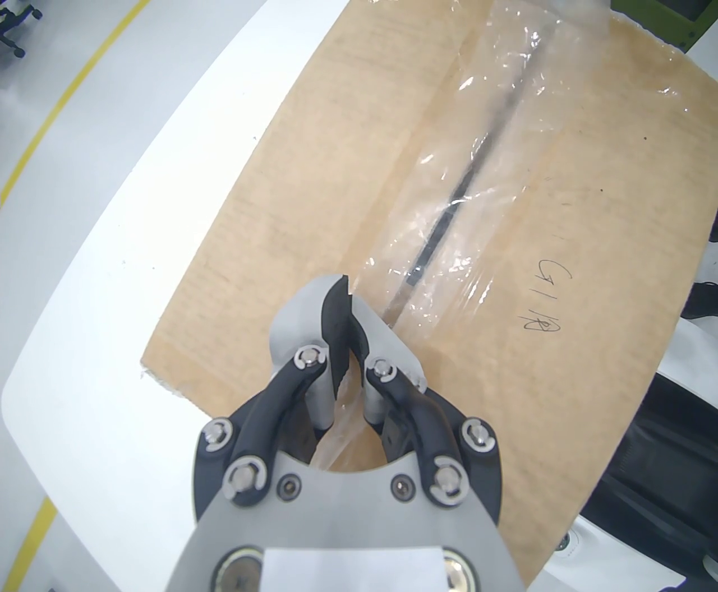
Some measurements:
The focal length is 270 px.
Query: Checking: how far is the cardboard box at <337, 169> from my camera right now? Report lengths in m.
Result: It's about 0.152 m away.
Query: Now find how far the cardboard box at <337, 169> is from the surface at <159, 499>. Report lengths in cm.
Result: Estimated: 43.9 cm.
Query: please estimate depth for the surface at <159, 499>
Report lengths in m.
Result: Roughly 0.321 m from the viewpoint.
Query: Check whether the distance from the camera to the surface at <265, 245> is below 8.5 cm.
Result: no
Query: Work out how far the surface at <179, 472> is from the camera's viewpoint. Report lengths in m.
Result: It's 0.321 m away.
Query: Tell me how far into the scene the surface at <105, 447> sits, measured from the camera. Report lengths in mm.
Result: Looks like 344 mm.
